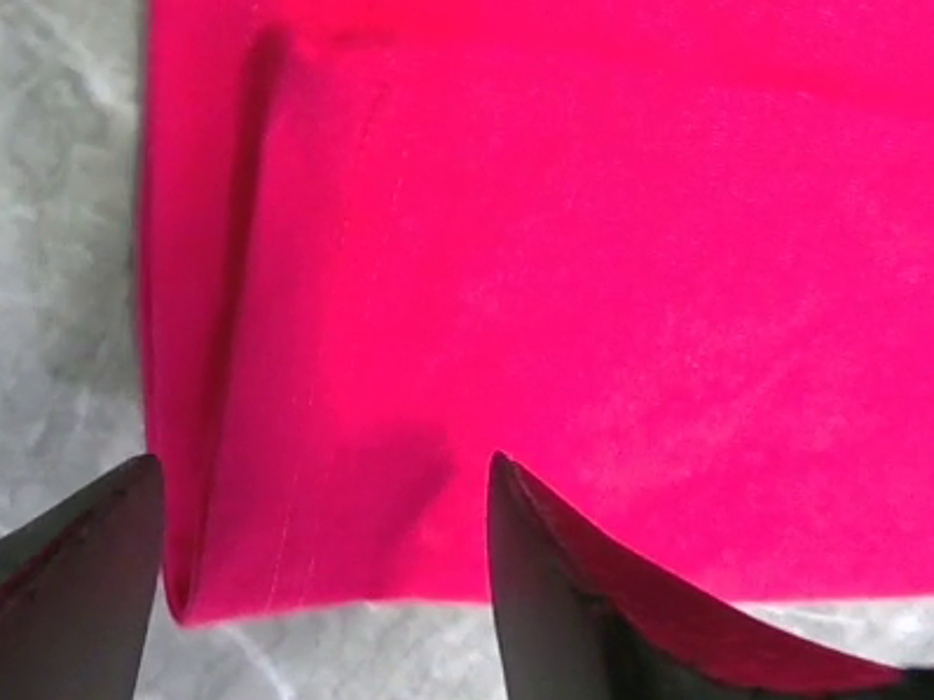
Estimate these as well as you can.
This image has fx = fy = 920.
[INFO] the crimson cloth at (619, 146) side relative to gripper (left/right): Right
[INFO] the crimson cloth along-axis distance ahead of gripper: 1.5 inches
